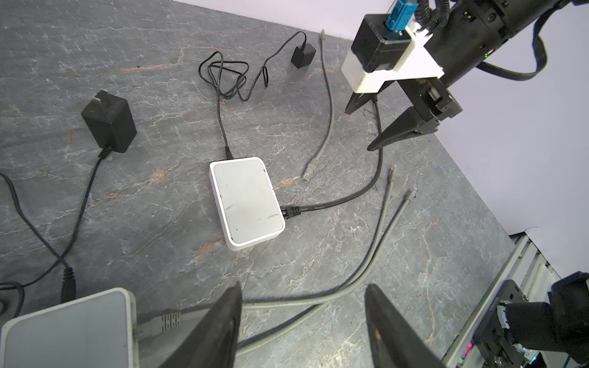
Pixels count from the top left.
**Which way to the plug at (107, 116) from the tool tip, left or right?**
Left.

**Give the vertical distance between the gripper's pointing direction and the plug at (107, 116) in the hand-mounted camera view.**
4.9 cm up.

